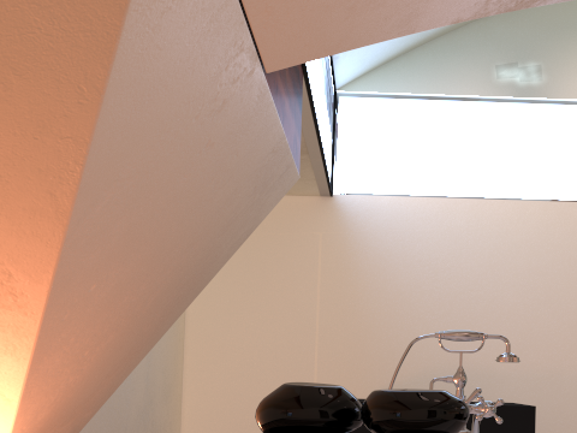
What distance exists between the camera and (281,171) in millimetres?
3374

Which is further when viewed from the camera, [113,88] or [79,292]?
[79,292]

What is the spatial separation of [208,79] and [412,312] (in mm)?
3959

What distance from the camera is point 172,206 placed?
8.58 feet

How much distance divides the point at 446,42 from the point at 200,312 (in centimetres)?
210

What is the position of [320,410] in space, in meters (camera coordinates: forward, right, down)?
(1.16, 0.03, 0.21)

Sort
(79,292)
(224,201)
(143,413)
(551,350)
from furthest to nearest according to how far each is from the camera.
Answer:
1. (551,350)
2. (143,413)
3. (224,201)
4. (79,292)

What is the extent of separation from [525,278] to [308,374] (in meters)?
1.35

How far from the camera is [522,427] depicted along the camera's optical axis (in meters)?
4.76

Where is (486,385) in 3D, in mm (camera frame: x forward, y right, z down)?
(5888, 1112, 946)

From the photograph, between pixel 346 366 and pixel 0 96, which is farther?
pixel 346 366

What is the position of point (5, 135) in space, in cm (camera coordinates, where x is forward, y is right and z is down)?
(192, -48, -13)

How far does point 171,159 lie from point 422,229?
3.85 metres

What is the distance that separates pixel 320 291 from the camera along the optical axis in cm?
605

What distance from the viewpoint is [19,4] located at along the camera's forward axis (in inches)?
66.8

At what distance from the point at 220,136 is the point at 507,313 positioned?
147 inches

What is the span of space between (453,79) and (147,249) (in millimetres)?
3859

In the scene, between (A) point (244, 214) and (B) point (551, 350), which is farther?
(B) point (551, 350)

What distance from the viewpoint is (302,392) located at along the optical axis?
46.4 inches

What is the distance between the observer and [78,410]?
132 inches

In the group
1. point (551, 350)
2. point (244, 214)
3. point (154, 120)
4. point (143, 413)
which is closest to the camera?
point (154, 120)

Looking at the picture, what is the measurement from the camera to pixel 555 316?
592 cm

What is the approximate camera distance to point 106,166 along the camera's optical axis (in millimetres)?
2061
